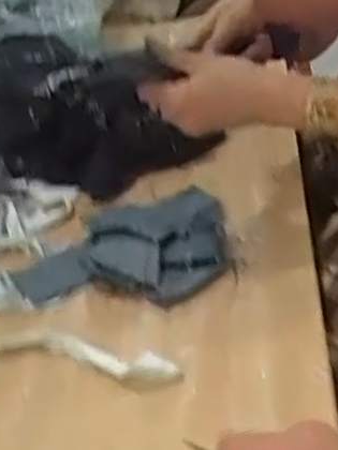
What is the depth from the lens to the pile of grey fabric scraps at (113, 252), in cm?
81.7
